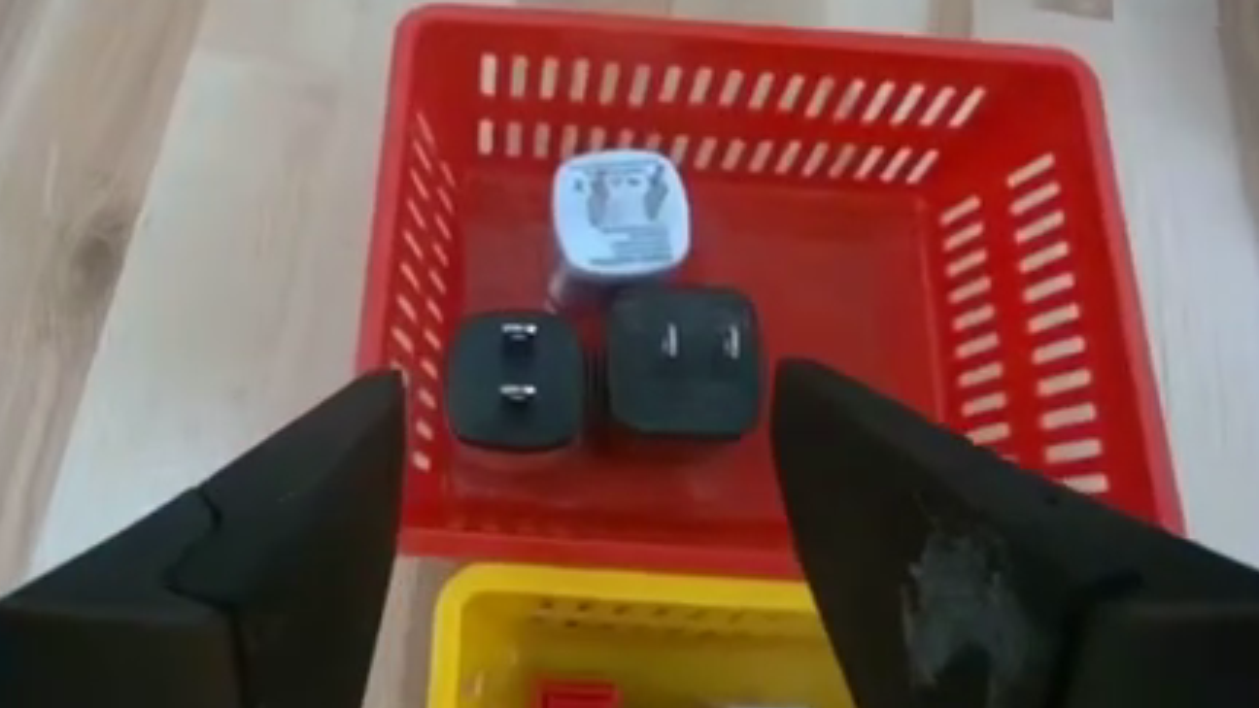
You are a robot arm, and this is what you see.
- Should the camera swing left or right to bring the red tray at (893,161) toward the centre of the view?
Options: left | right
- right
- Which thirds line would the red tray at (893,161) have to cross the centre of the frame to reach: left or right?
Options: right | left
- left
